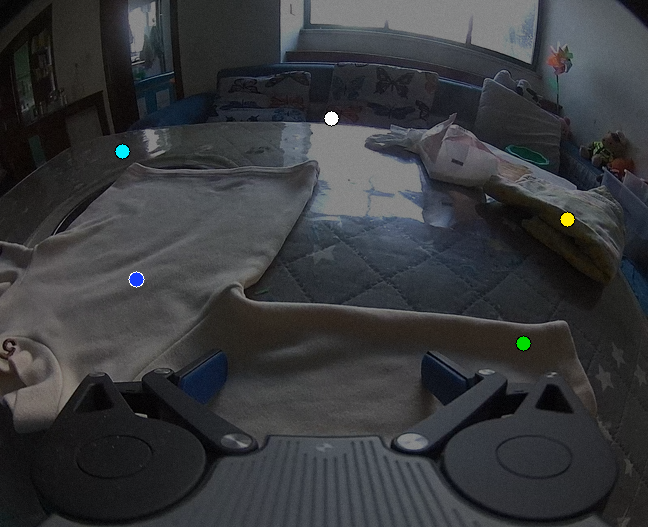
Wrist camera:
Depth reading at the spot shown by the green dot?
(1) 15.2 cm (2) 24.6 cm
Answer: (1)
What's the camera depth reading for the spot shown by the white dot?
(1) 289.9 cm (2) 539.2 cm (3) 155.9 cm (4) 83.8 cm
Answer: (3)
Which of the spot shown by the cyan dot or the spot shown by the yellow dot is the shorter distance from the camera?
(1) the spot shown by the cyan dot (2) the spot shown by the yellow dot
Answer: (2)
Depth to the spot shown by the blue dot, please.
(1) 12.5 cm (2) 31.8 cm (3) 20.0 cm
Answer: (3)
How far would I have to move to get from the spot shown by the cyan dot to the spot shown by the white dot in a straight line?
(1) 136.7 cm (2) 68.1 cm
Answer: (1)
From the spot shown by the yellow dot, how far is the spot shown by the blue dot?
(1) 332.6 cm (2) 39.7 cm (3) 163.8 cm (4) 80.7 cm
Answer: (2)
